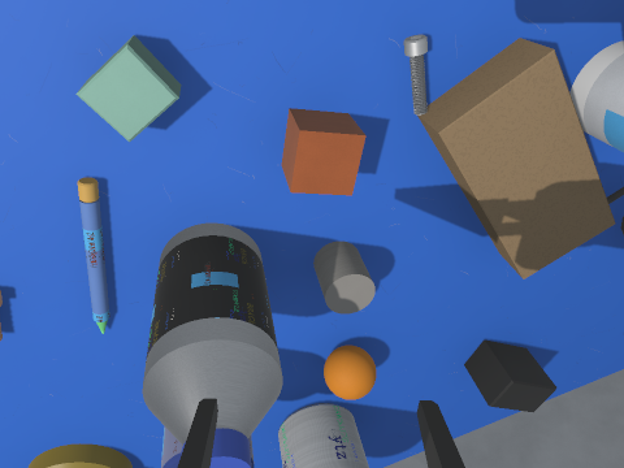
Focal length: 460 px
Q1. Tell me if the cylinder near (x=343, y=277) is nearer to the camera than 180 mm.
A1. no

Q2. Does the camera see point (x=87, y=391) at a greater distance than the bolt near (x=417, y=70)?
A2. yes

Q3. closest to cam between the ball near (x=350, y=372) and the pen near (x=94, y=250)?
A3. Of the ball near (x=350, y=372) and the pen near (x=94, y=250), the shallower in depth is the pen.

Q4. Could you tell me how far apart the bottle near (x=212, y=338) and the box near (x=521, y=156) really are?
A4. The Euclidean distance from the bottle near (x=212, y=338) to the box near (x=521, y=156) measures 204 mm.

Q5. I'd like the distance from the camera to the bottle near (x=212, y=338).
A5. From the lens, the bottle near (x=212, y=338) is about 211 mm away.

